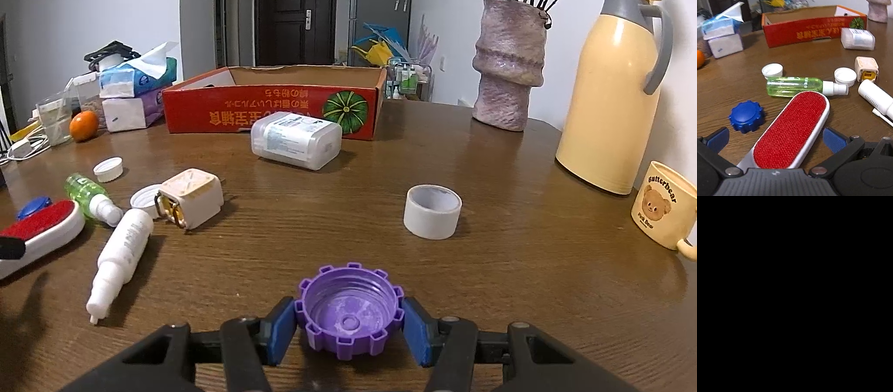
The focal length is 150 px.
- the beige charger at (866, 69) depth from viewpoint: 9.2 inches
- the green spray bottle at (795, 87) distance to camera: 8.9 inches
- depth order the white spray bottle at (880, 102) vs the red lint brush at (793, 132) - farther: the white spray bottle
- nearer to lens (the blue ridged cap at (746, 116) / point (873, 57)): the blue ridged cap at (746, 116)
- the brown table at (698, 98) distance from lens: 10.7 inches
